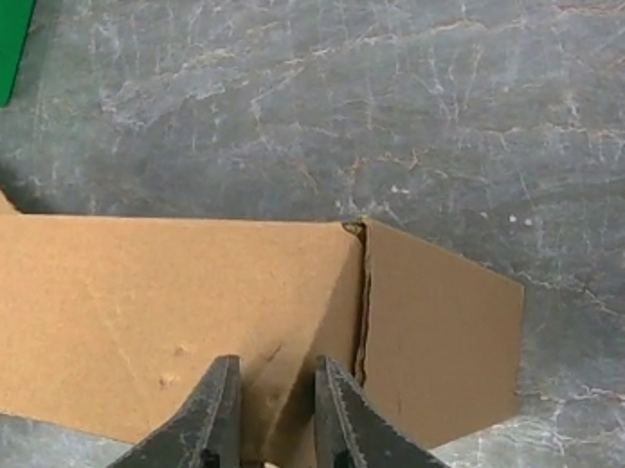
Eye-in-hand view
The spot at (416, 98): less than 26cm from camera?
No
The spot at (382, 319): less than 28cm from camera?
Yes
The spot at (407, 177): less than 50cm from camera?
Yes
The spot at (4, 233): less than 43cm from camera?
Yes
The spot at (400, 456): less than 15cm from camera?
Yes
The spot at (438, 341): less than 9cm from camera?
No
quick q: the spot at (478, 227) under 81cm from the cam?
Yes
